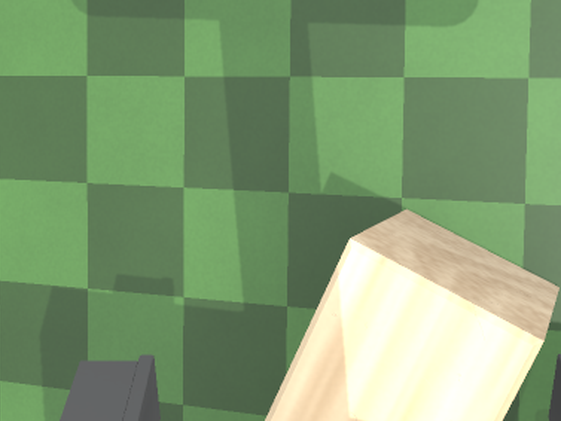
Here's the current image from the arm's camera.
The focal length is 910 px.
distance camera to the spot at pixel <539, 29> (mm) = 150
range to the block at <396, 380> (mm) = 125
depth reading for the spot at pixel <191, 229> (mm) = 176
